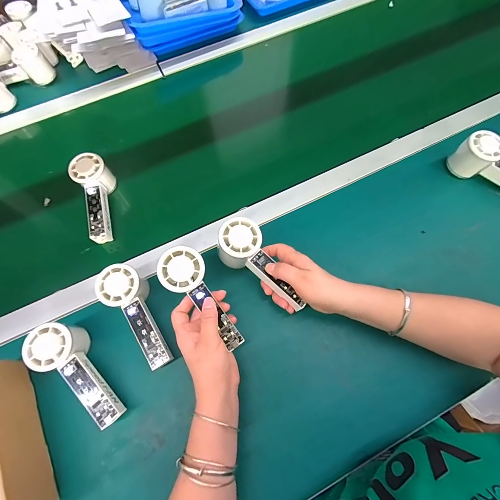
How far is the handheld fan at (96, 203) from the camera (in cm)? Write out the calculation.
Edge pixels: (82, 153), (111, 242)
Physical size ~ 16.3 cm
Size in the image = sqrt((111 - 82)**2 + (242 - 153)**2) = 94 px
Focal length ~ 280 px
Distance from the camera = focal length * physical size / size in the image = 280 * 16.3 / 94 = 48.6 cm
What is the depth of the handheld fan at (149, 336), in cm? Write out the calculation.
Edge pixels: (104, 268), (173, 359)
Physical size ~ 16.0 cm
Size in the image = sqrt((173 - 104)**2 + (359 - 268)**2) = 114 px
Distance from the camera = focal length * physical size / size in the image = 280 * 16.0 / 114 = 39.3 cm
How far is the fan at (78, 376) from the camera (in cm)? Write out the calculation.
Edge pixels: (31, 330), (126, 411)
Physical size ~ 16.4 cm
Size in the image = sqrt((126 - 31)**2 + (411 - 330)**2) = 125 px
Distance from the camera = focal length * physical size / size in the image = 280 * 16.4 / 125 = 36.7 cm
